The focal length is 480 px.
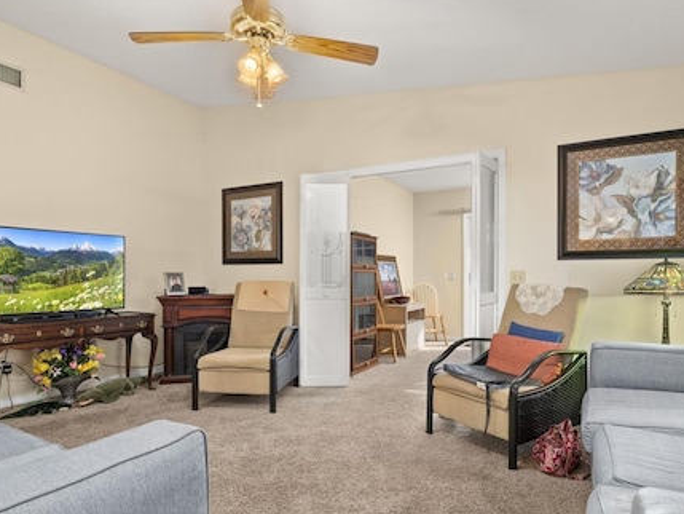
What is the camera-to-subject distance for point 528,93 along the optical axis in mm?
4224

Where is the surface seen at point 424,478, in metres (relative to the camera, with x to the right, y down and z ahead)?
(0.42, 1.13, 2.40)

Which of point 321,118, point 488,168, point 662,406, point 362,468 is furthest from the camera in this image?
point 321,118

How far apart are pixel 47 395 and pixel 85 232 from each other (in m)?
1.38

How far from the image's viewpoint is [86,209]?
4264 millimetres

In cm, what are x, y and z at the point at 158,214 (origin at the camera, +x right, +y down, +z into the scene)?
(-185, -42, 494)

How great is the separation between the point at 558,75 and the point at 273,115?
2.73m

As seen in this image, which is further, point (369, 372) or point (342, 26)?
point (369, 372)

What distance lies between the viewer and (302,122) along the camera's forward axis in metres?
5.01

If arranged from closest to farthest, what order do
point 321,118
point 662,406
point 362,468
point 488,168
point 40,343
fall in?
point 662,406 < point 362,468 < point 40,343 < point 488,168 < point 321,118

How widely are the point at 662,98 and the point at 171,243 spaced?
4.60 meters

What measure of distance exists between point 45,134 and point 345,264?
2.71 m

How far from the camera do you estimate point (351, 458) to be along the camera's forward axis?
2.68 meters

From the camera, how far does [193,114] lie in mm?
5345

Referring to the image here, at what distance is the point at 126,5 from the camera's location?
3.29 metres

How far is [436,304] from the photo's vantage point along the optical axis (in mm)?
7908

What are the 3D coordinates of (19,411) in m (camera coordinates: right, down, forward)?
(-2.36, 1.13, 3.52)

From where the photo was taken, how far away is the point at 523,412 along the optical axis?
101 inches

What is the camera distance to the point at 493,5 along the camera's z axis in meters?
3.16

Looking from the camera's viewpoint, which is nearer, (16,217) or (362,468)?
(362,468)

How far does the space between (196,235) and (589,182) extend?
390 cm

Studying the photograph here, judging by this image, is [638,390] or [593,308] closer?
[638,390]

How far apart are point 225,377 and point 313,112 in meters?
2.76
